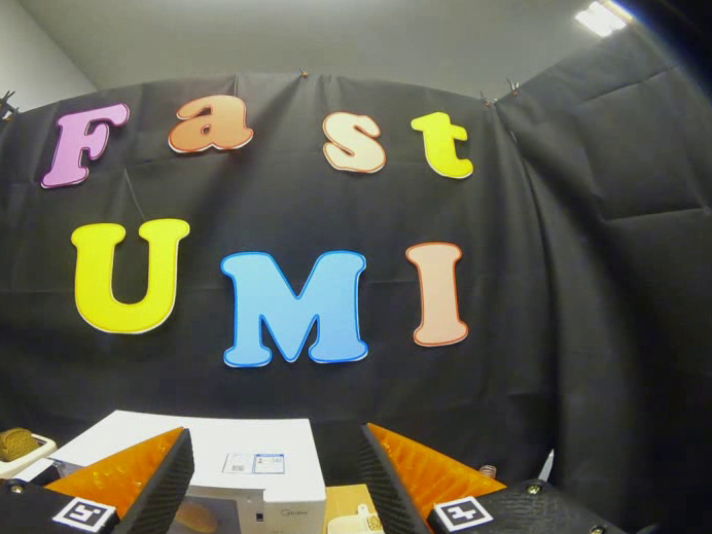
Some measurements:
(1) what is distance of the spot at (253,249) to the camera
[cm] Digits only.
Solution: 74.7
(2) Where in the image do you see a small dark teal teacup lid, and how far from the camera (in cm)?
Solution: Not in frame
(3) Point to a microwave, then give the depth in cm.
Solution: (259,478), 32.8 cm
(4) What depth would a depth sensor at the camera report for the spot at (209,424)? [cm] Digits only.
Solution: 48.0
